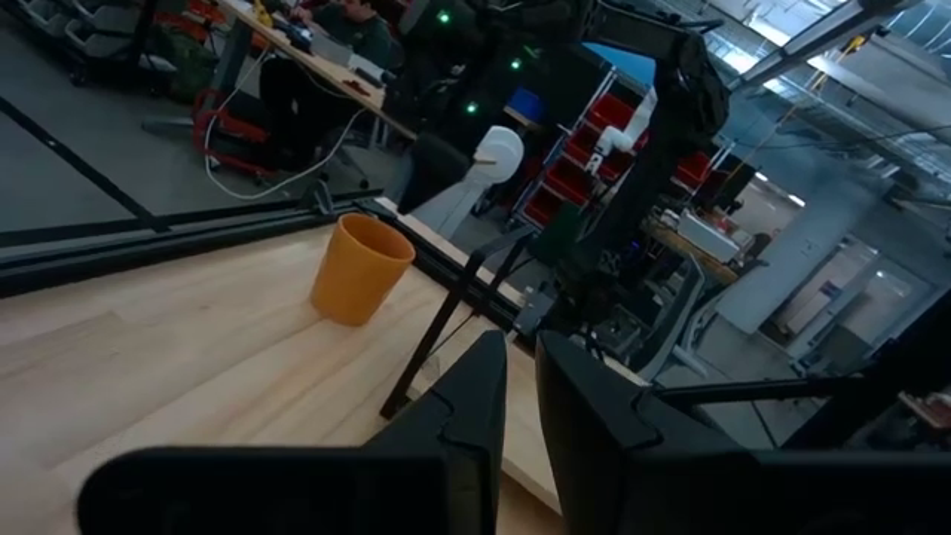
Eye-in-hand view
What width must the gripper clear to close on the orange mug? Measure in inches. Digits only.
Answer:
3.1
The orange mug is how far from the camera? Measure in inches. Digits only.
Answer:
18.8
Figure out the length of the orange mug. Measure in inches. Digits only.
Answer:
4.7
